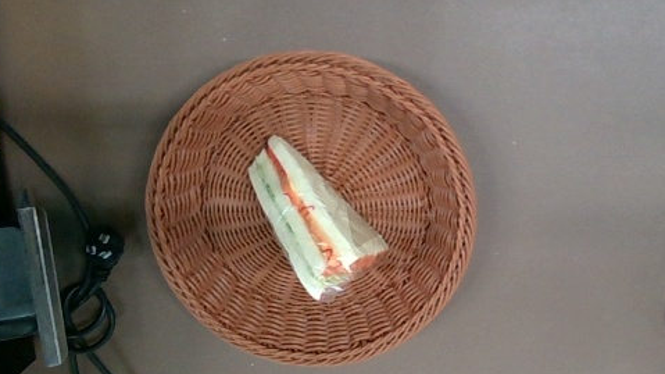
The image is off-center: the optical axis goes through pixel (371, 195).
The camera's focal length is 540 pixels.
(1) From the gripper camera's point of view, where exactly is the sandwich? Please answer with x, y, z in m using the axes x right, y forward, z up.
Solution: [-0.032, 0.418, -0.038]
